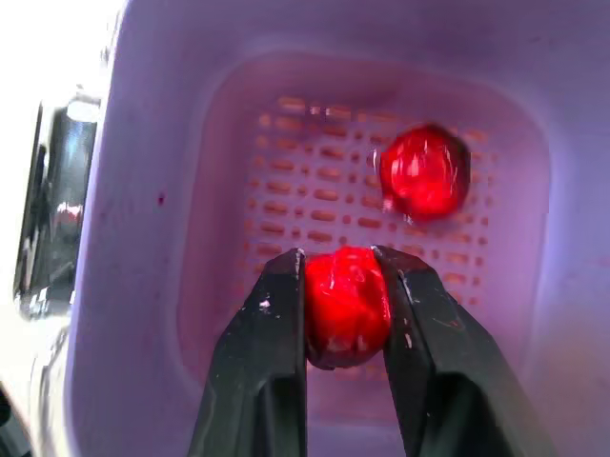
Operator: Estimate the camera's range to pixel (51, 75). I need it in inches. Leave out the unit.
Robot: 5.5
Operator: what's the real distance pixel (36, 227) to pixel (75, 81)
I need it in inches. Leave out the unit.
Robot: 2.2
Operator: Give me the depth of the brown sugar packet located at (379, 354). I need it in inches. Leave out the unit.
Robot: no brown sugar packet in view
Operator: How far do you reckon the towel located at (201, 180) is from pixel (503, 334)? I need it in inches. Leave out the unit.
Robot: not in the image
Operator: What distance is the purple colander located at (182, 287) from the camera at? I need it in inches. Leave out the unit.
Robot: 5.4
